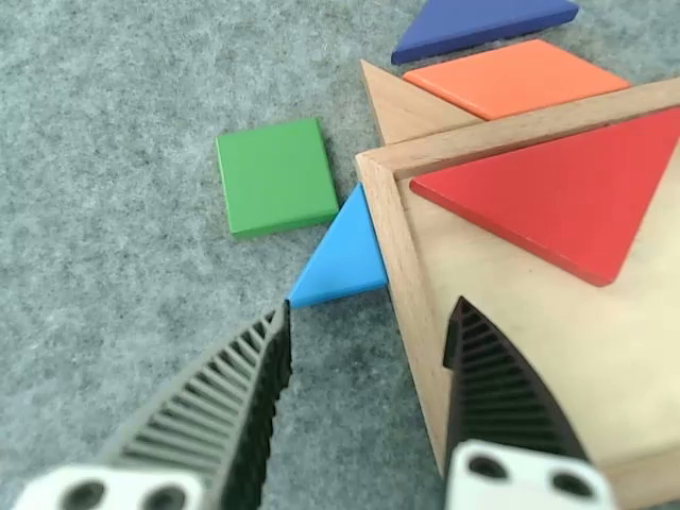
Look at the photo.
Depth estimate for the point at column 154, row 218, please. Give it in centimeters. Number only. 14.3
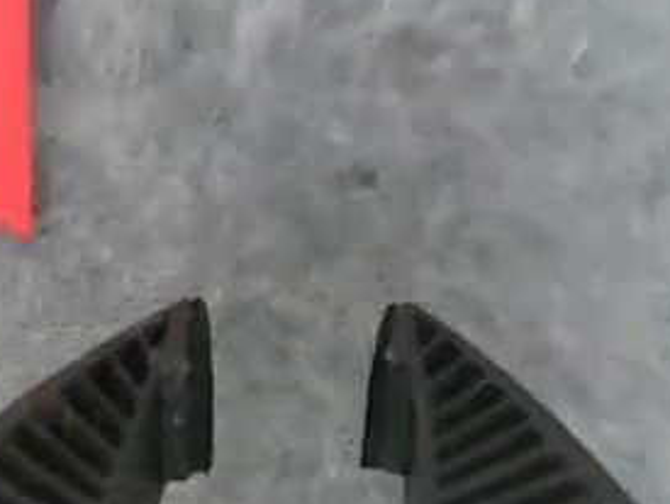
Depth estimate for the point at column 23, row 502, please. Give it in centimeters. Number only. 9.4
